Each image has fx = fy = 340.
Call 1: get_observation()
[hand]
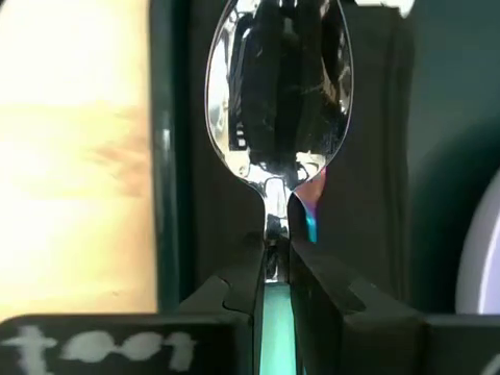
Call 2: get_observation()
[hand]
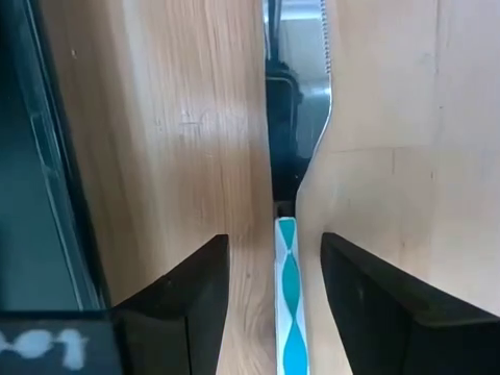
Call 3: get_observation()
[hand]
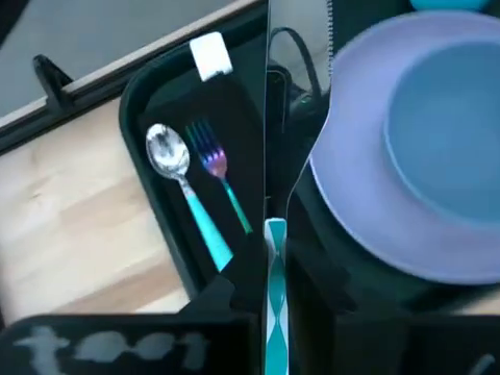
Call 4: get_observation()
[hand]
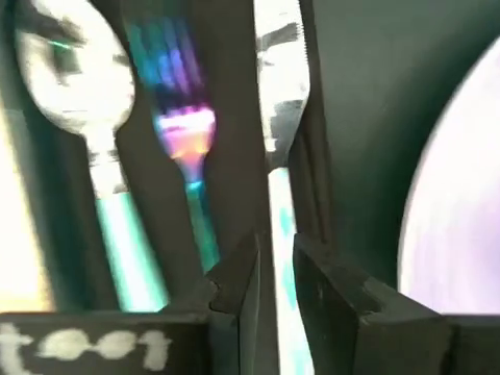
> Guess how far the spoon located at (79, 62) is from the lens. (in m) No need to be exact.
0.14 metres
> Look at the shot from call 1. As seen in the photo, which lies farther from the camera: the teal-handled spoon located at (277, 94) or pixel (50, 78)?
pixel (50, 78)
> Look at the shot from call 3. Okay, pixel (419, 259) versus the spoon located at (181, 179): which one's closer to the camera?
pixel (419, 259)
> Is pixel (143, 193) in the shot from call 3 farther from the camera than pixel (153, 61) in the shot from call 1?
yes
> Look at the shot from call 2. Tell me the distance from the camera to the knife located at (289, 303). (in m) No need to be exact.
0.12 metres
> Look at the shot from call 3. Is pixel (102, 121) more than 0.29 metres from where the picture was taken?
yes
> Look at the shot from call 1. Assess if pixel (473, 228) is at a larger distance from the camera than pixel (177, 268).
yes
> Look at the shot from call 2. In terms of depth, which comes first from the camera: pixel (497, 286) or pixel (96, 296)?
pixel (497, 286)
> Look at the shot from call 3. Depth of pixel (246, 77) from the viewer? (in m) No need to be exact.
0.38 metres
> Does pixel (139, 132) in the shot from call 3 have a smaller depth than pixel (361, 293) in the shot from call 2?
no
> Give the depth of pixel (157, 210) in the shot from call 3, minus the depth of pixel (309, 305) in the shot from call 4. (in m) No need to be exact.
0.25 metres
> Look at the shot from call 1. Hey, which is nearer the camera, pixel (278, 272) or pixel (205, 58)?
pixel (278, 272)
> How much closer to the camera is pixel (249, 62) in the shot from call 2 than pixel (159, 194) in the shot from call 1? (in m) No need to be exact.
0.04 metres
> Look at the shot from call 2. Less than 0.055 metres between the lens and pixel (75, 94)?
no
